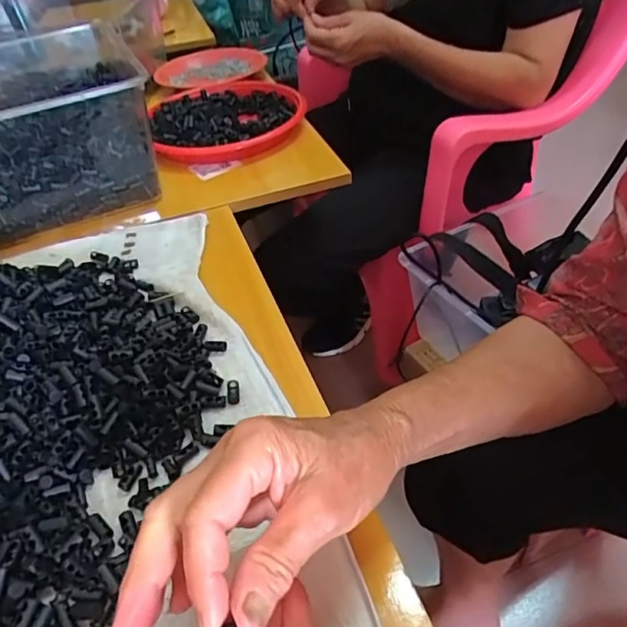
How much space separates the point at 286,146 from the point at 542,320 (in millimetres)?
461

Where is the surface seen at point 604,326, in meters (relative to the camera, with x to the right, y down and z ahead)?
(0.200, 0.009, 0.365)

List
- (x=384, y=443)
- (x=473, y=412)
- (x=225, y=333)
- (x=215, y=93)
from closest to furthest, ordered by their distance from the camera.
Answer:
(x=384, y=443) → (x=473, y=412) → (x=225, y=333) → (x=215, y=93)

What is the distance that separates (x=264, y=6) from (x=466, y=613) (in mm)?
1723

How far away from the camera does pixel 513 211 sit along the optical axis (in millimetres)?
829

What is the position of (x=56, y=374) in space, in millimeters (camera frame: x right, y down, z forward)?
(-188, 45, 387)

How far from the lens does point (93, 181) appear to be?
591 millimetres

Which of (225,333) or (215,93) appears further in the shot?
(215,93)

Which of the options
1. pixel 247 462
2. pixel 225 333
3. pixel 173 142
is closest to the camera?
pixel 247 462

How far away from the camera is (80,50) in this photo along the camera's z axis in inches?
43.10

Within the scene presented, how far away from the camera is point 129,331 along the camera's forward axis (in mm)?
456

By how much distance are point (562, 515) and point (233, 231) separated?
458mm

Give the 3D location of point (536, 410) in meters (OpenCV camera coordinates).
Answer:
(0.147, 0.064, 0.350)

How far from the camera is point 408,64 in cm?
76.9

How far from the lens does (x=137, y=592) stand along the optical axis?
0.749ft

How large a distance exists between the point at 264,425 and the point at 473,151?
627 mm

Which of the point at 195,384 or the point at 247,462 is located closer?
the point at 247,462

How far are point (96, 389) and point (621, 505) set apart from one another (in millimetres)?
430

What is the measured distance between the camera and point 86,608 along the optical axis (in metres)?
0.294

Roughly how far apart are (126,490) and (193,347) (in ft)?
0.407

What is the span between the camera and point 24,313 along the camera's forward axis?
42.8 cm

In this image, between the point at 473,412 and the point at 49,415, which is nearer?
the point at 473,412

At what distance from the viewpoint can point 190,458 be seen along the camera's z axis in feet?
1.207
